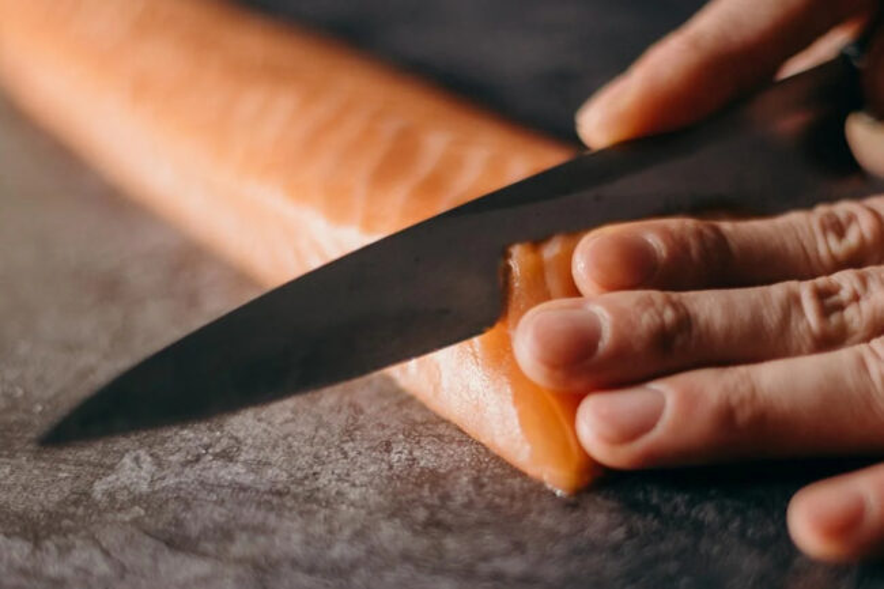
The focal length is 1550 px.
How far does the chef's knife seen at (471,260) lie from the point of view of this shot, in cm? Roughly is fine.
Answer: It's about 32 centimeters away.
